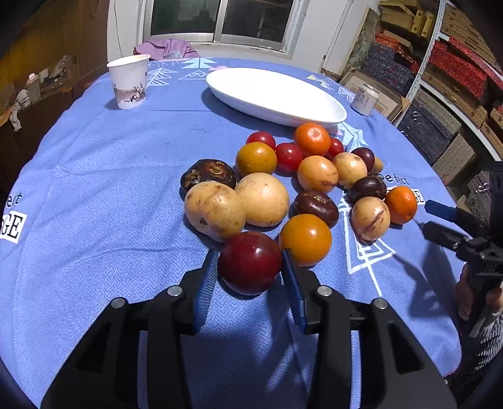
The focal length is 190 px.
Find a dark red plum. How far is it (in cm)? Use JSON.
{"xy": [250, 263], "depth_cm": 10.0}
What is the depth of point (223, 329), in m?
0.101
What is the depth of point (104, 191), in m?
0.141
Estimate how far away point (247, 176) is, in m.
0.151
